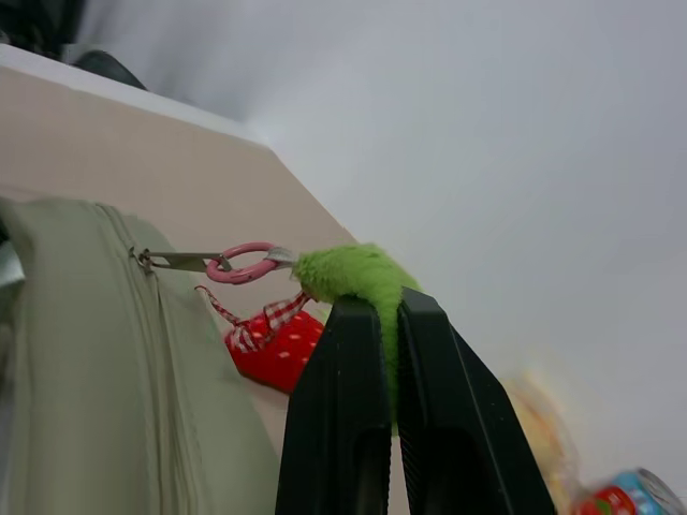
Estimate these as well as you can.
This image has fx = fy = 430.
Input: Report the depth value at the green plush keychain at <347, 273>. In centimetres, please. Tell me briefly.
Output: The estimated depth of the green plush keychain at <347, 273> from the camera is 9.3 cm.
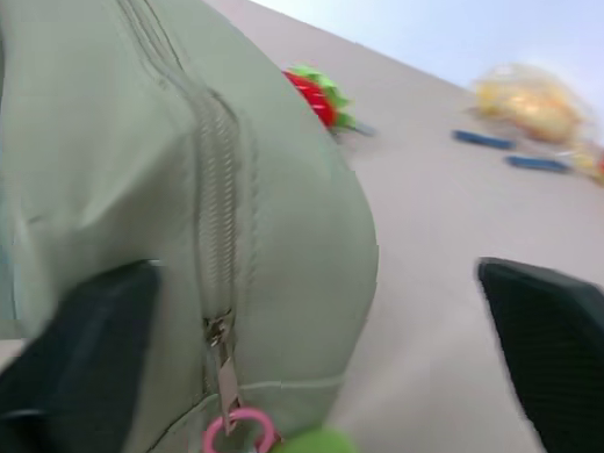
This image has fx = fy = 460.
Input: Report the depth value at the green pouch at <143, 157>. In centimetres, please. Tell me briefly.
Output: The estimated depth of the green pouch at <143, 157> from the camera is 8.6 cm.
